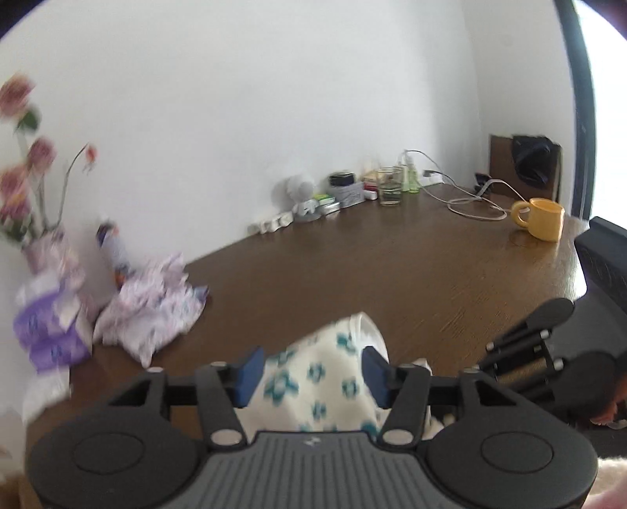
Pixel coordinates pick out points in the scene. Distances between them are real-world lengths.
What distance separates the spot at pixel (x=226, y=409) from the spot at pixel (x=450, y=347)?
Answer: Approximately 319 mm.
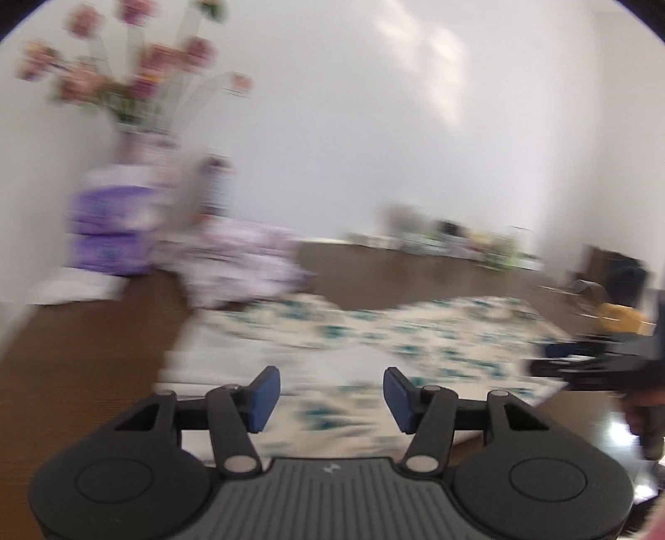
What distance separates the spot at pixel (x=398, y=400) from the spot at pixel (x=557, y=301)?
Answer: Approximately 792 mm.
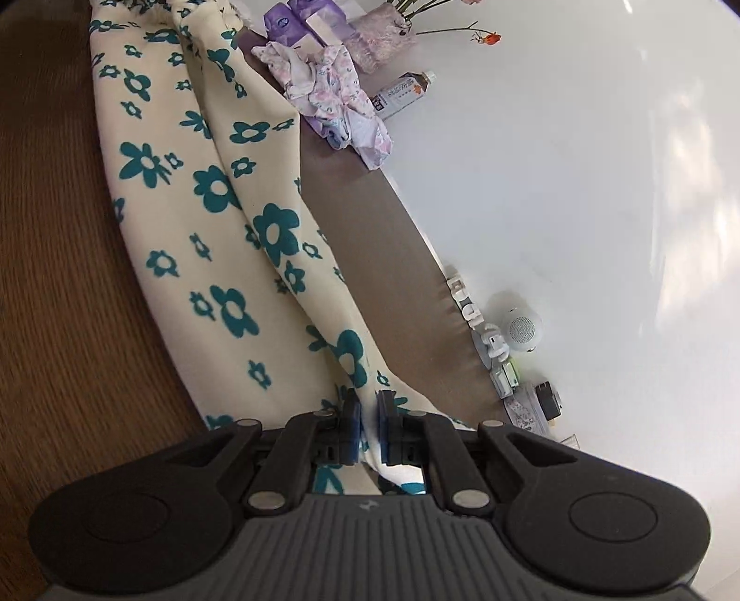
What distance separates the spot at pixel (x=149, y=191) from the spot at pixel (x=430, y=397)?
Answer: Approximately 280 mm.
